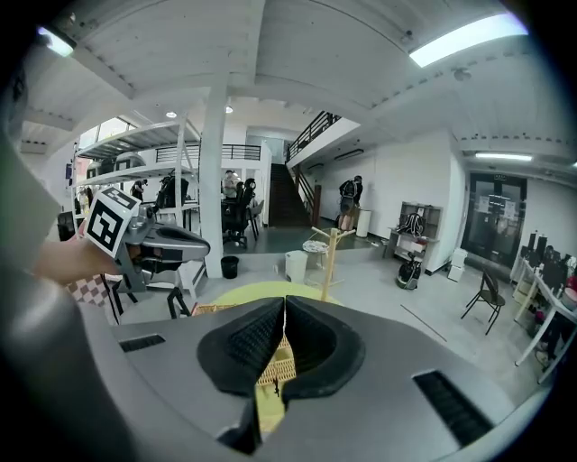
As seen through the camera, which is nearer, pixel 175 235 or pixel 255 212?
pixel 175 235

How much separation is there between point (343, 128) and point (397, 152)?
137.2cm

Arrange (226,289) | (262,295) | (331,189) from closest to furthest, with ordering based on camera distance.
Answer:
1. (262,295)
2. (226,289)
3. (331,189)

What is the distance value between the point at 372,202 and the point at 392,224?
0.831 m

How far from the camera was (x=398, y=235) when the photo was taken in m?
2.554

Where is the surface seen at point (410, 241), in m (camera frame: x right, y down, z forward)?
(2.642, 0.270, 2.309)

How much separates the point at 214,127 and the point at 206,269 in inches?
75.99

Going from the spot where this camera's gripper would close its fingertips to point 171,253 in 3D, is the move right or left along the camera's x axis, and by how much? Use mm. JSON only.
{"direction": "left", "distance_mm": 173}

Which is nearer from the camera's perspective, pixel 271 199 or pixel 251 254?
pixel 251 254

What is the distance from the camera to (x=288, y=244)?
2.462 meters

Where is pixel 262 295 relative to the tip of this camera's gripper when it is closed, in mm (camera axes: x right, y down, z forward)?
(-102, 251, 473)

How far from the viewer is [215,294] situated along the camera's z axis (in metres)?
1.463

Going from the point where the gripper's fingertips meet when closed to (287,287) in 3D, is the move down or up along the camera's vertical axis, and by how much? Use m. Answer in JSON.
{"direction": "down", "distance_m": 0.240}

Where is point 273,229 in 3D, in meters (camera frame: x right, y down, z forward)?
(-0.333, 0.024, 3.444)

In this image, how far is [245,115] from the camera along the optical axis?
5311 millimetres

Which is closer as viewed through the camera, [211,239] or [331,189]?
[211,239]

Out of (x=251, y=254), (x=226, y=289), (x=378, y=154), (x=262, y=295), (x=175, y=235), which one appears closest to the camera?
(x=175, y=235)

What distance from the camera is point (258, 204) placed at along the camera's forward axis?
8.710ft

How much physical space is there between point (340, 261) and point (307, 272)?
74.8 centimetres

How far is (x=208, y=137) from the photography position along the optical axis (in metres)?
1.357

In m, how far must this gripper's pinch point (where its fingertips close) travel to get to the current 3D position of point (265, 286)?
0.600

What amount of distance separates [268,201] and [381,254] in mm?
3054

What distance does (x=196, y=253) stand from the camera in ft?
0.660

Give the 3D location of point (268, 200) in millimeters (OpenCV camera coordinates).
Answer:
(-492, -743, 3558)

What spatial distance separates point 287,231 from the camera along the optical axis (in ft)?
11.010

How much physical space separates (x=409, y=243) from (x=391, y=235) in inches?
17.51

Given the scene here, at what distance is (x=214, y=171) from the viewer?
1483mm
